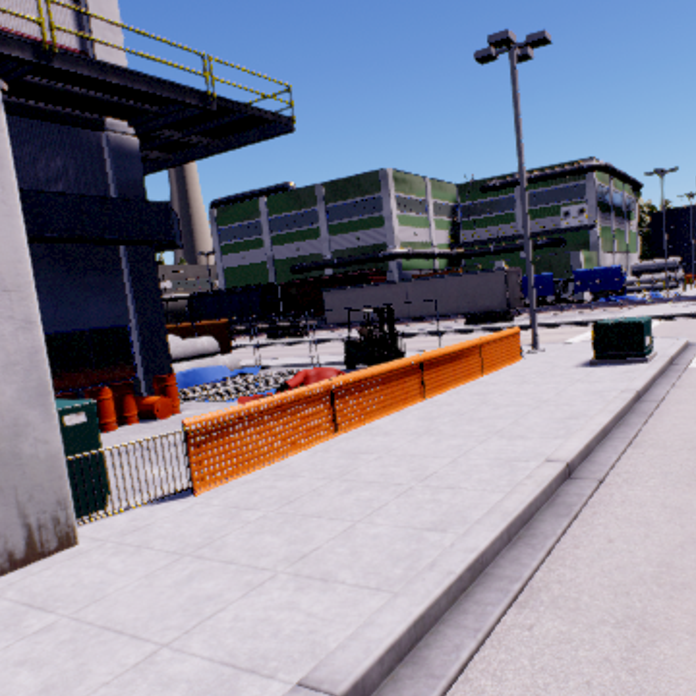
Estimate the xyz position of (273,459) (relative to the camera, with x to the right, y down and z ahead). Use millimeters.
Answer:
(-1143, 1787, 9981)

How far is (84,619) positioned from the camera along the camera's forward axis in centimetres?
524

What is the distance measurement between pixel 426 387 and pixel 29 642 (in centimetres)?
1000

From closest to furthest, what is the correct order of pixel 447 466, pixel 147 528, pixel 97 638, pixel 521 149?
1. pixel 97 638
2. pixel 147 528
3. pixel 447 466
4. pixel 521 149

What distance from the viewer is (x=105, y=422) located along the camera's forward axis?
1549 cm

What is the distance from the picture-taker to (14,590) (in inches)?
239

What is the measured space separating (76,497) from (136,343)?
390 inches

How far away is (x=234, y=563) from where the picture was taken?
5.96 metres

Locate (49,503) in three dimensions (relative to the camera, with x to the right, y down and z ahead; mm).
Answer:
(-3154, 1676, 6899)

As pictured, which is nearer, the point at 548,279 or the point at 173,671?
the point at 173,671

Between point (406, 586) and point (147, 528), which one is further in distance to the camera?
point (147, 528)

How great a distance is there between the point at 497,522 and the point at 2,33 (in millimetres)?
12167

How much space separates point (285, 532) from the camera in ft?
21.7

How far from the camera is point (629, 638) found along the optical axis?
4216 mm

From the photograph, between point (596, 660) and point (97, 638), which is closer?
point (596, 660)

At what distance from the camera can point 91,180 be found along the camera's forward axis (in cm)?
1680

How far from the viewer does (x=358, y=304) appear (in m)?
46.6

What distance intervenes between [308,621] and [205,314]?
68.4 metres

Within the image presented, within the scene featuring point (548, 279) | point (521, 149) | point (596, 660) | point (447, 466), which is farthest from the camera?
point (548, 279)

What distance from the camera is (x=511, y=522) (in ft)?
19.8

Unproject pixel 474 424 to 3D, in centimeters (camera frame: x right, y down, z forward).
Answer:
(226, 135, 1066)

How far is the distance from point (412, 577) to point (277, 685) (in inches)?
62.6

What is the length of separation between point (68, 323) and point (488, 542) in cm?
1346
